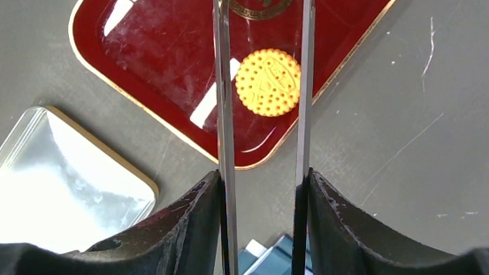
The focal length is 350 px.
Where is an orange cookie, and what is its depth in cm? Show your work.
Pixel: (268, 77)
Endpoints: (267, 49), (267, 116)
Apparent size = 116 - 49 = 67 px
Real size ≈ 4.7 cm
Distance = focal length * real size / apparent size = 350 * 4.7 / 67 = 24.6 cm
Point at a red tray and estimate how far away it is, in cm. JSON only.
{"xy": [141, 28], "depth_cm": 24.9}
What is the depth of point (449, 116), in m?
0.26
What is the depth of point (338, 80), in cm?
25.4
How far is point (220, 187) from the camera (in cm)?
13.3
